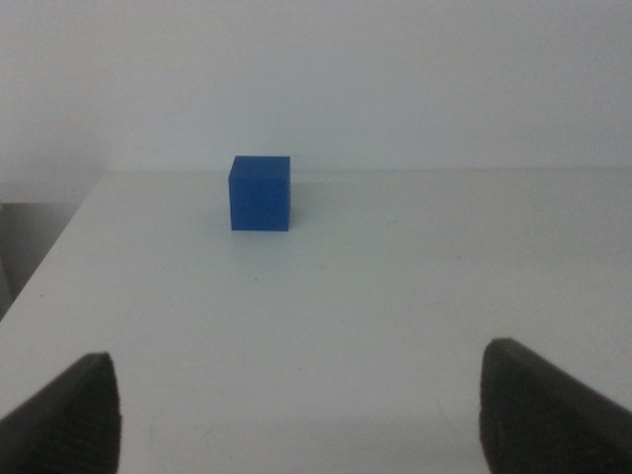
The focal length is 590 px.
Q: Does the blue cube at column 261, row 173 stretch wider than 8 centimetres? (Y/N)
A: N
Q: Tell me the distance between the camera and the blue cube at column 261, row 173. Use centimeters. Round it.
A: roughly 52 centimetres
